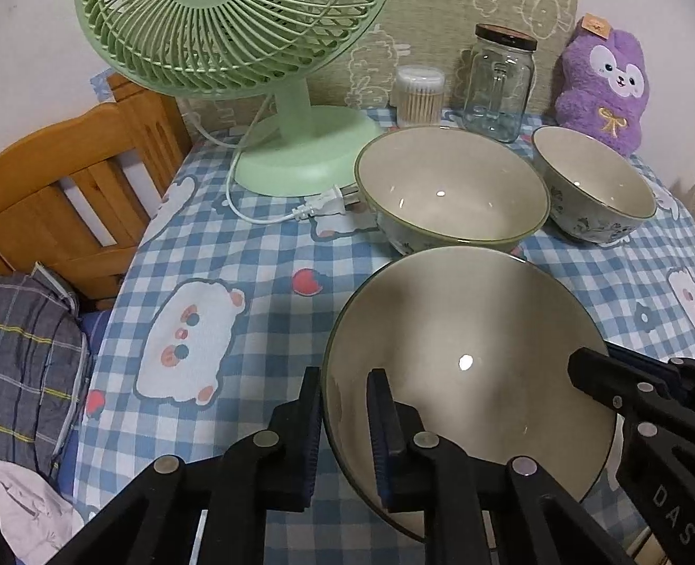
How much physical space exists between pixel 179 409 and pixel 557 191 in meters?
0.306

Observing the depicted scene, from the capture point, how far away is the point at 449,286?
15.0cm

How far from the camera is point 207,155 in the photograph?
0.353 meters

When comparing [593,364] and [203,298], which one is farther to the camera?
[203,298]

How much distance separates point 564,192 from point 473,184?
72mm

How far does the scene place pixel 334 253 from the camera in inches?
9.64

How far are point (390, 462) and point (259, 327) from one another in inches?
6.10

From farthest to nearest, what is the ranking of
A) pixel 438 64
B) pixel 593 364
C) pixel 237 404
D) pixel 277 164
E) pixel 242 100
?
pixel 242 100, pixel 438 64, pixel 277 164, pixel 237 404, pixel 593 364

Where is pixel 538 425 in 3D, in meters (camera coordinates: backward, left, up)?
(-0.125, -0.092, -0.067)

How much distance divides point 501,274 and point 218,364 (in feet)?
0.572

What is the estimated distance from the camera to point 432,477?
0.214 feet

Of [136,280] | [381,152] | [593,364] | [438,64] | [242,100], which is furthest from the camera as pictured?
[242,100]

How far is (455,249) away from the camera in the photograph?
0.478 ft

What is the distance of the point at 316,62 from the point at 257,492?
0.241m

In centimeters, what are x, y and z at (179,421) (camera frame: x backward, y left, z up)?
(-17.0, 10.5, -8.6)

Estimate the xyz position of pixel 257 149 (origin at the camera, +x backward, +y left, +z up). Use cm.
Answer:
(-31.1, 9.3, 13.9)

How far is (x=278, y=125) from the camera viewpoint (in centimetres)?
33.0

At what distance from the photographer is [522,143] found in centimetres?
34.2

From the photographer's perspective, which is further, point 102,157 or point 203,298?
point 102,157

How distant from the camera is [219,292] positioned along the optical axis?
228mm

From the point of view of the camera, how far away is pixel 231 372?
191 millimetres

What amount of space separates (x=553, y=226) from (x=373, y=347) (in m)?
0.229

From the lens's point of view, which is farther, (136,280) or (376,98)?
(376,98)
